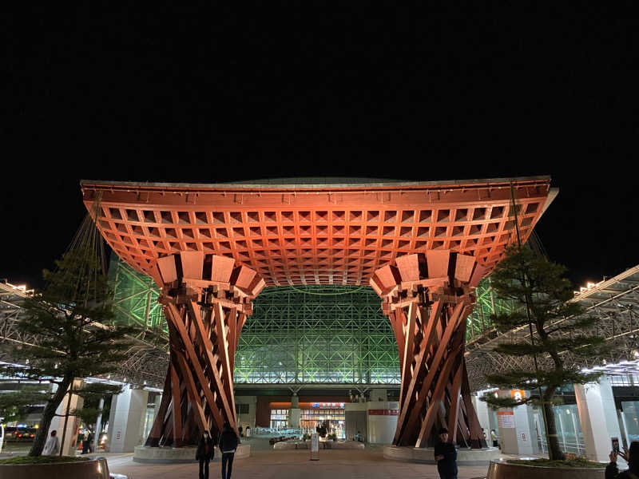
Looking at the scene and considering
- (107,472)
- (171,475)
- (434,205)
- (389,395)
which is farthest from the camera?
(389,395)

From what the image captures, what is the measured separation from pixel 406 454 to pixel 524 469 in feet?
30.1

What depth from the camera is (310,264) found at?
22359mm

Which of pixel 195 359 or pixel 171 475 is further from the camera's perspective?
pixel 195 359

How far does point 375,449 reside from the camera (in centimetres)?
2541

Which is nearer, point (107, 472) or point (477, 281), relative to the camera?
point (107, 472)

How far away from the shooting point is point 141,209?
17.4 metres

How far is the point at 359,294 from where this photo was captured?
5144 cm

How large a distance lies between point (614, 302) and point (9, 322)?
22.0 m

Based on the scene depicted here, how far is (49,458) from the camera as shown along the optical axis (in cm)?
977

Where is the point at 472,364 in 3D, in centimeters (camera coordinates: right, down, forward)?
(1258, 1028, 3688)

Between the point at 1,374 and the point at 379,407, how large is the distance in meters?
25.1

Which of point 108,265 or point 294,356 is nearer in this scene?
point 108,265

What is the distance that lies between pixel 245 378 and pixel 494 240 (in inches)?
1462

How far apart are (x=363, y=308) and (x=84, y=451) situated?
3218 centimetres

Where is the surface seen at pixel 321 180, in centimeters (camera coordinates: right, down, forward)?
(11, -315, 2406)

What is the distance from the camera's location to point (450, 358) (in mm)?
17891

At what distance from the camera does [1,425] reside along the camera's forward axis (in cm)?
1056

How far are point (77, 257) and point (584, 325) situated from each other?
1282cm

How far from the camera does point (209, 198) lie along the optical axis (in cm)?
1733

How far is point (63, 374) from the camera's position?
10828 mm

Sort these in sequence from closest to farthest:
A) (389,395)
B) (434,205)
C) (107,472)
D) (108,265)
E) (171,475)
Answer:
(107,472)
(171,475)
(434,205)
(108,265)
(389,395)

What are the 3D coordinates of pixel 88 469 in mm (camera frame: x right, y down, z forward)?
(-4645, 4629, 9008)
